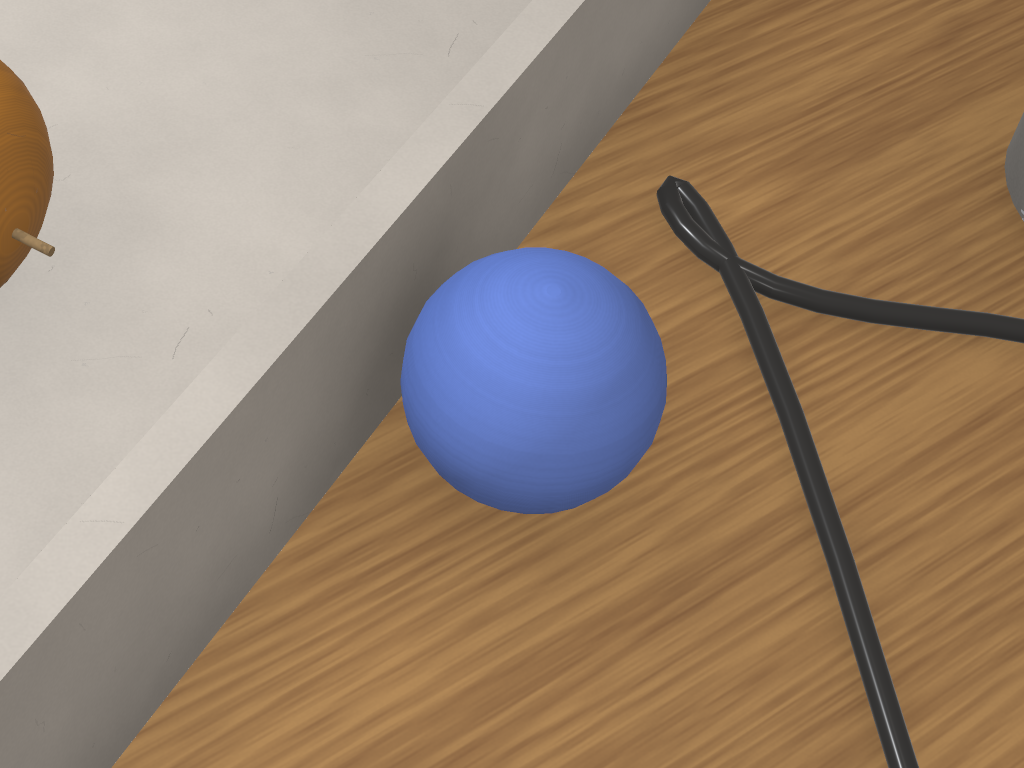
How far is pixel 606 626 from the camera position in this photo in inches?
17.46

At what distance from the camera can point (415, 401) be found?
0.433 meters

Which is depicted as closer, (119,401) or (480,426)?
(480,426)

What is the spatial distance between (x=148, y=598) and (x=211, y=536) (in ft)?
0.074

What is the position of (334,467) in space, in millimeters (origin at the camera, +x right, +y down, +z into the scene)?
(-41, 20, 454)

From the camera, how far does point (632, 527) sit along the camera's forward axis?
463 millimetres

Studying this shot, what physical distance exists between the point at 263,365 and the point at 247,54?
0.623ft

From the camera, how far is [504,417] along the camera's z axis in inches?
16.48

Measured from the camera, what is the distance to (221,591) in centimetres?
41.8

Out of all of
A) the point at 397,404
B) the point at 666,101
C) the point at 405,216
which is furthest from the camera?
the point at 666,101

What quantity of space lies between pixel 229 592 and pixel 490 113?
0.122 metres

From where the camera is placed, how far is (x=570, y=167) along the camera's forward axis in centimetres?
53.0

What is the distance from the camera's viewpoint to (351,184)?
52.0 cm

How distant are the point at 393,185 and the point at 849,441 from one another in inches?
5.63

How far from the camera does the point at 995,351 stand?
0.516 meters

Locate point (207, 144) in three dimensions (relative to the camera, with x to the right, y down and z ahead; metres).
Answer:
(-0.082, -0.064, 0.522)

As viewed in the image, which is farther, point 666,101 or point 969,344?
point 666,101

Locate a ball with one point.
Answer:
(534, 380)
